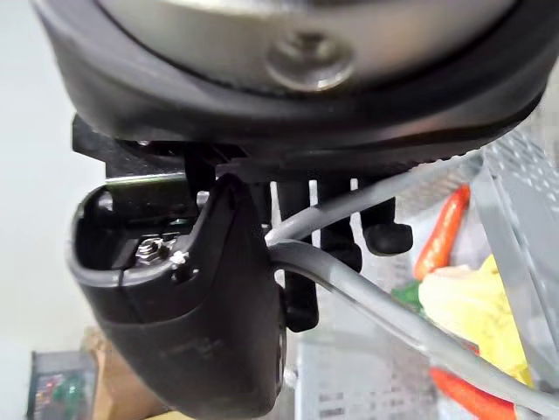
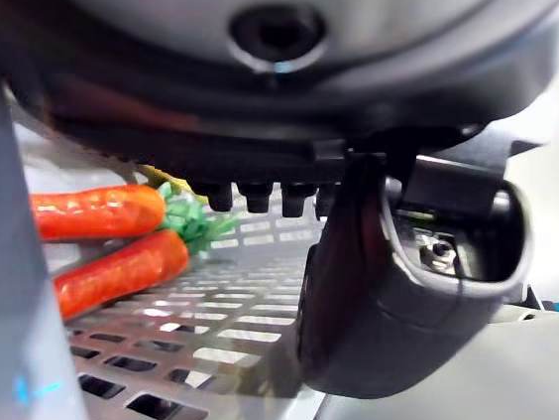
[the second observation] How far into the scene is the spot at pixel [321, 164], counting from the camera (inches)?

roughly 2.7 inches

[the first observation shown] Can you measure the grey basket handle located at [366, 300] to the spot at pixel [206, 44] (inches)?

roughly 3.5 inches

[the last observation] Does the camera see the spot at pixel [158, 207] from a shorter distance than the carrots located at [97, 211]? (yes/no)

no

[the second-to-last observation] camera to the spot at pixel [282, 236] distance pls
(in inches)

roughly 4.1 inches

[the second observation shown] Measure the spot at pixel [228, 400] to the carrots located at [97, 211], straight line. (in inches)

roughly 6.0 inches

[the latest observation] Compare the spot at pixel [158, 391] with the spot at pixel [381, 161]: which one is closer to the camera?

the spot at pixel [381, 161]

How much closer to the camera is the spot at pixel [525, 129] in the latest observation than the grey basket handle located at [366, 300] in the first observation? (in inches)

1.2 inches

